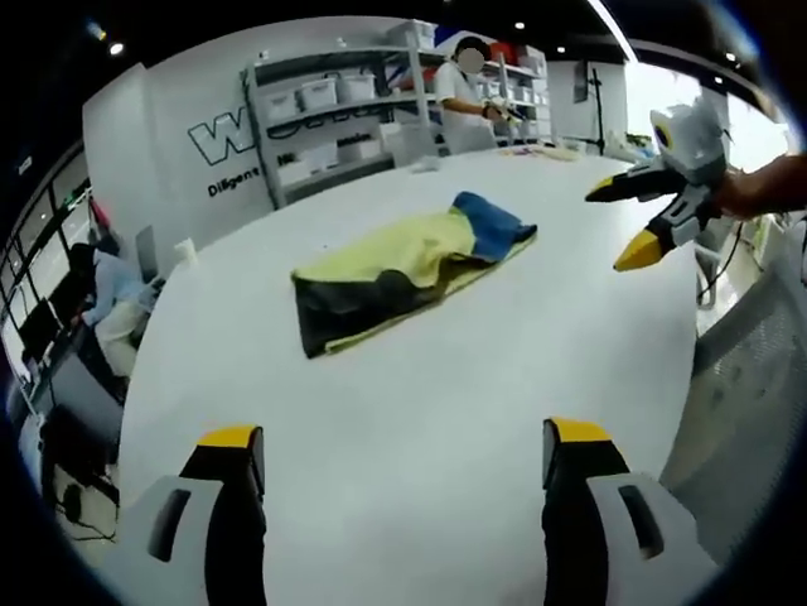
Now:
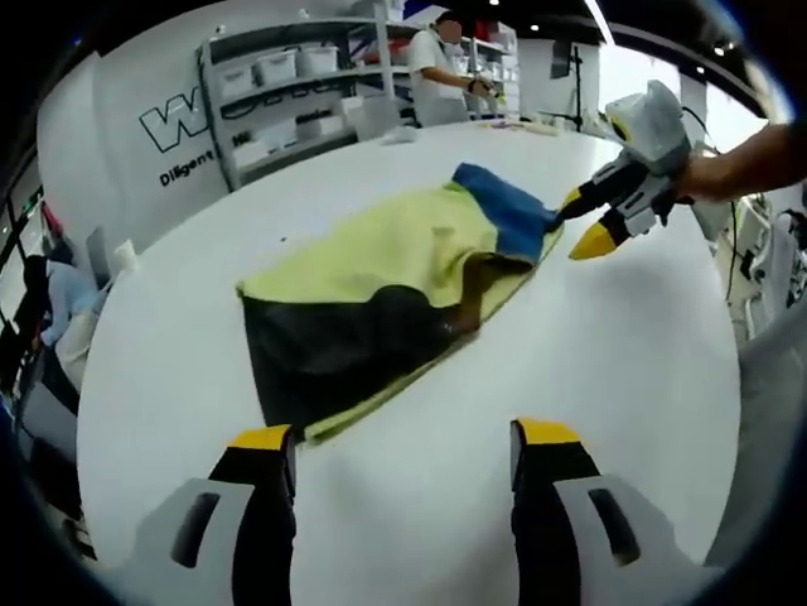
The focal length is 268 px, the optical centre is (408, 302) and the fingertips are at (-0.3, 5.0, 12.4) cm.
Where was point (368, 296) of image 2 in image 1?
[375, 277]
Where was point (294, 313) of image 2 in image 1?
[329, 287]
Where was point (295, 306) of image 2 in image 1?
[330, 283]
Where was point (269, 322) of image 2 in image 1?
[312, 293]
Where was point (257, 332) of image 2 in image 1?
[304, 299]
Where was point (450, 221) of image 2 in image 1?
[439, 235]
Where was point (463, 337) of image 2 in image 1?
[431, 303]
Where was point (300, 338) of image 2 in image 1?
[331, 300]
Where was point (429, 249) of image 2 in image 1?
[419, 252]
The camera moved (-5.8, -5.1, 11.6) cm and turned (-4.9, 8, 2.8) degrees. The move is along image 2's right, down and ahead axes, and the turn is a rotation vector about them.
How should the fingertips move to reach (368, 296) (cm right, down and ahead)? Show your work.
Same point in image 1: (375, 277)
Lens distortion: small
With the camera's turn undone = (375, 277) rotated by (4.9, -8, -2.8) degrees = (334, 255)
Parallax in y = 255 − 296 = -41 px
Pixels from centre = 255 − 302 = -47 px
Depth = (focal length × move down − pixels from centre × move ahead) ÷ parallax = (268 × (-5.1) − (-47) × 11.6) ÷ (-41) = (-1366.8 − (-545.2)) ÷ (-41) = -821.6 ÷ (-41) = 20.0 cm
Right of the camera = (x − centre x) × depth ÷ focal length = (368 − 408) × 20.0 ÷ 268 = -3.0 cm
Down from the camera = (y − centre y) × depth ÷ focal length = (296 − 302) × 20.0 ÷ 268 = -0.4 cm
From the fingertips = (right, down, depth) − fingertips = (-3.0, -0.4, 20.0) − (-0.3, 5.0, 12.4) = (-2.7, -5.4, 7.6) cm
Between the fingers? no
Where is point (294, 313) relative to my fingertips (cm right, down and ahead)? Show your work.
Same point in image 1: (329, 287)
Lens distortion: small
With the camera's turn undone = (329, 287) rotated by (4.9, -8, -2.8) degrees = (284, 267)
Parallax in y = 267 − 313 = -46 px
Pixels from centre = 267 − 302 = -35 px
Depth = (focal length × move down − pixels from centre × move ahead) ÷ parallax = (268 × (-5.1) − (-35) × 11.6) ÷ (-46) = (-1366.8 − (-406)) ÷ (-46) = -960.8 ÷ (-46) = 20.9 cm
Right of the camera ≈ -9.6 cm
Down from the camera ≈ 1.0 cm
From the fingertips = (right, down, depth) − fingertips = (-9.6, 1.0, 20.9) − (-0.3, 5.0, 12.4) = (-9.3, -4.0, 8.5) cm
Between the fingers? no
